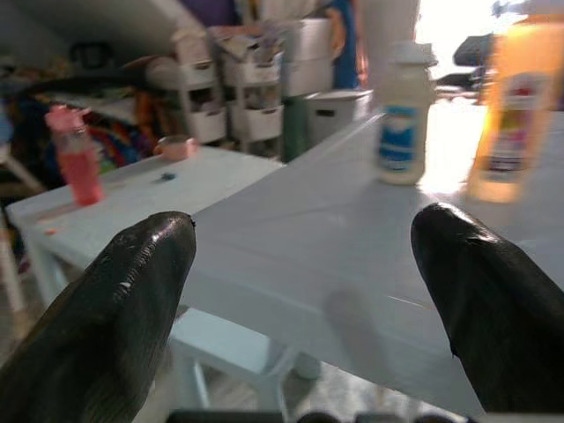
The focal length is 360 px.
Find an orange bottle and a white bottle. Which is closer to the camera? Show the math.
Orange bottle: at (527, 59), depth ≈ 29.6 cm
White bottle: at (408, 92), depth ≈ 35.6 cm
Comparison: 29.6 < 35.6
Closer to the camera: orange bottle
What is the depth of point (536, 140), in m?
0.32
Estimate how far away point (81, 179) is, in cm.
99.4
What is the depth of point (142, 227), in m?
0.08
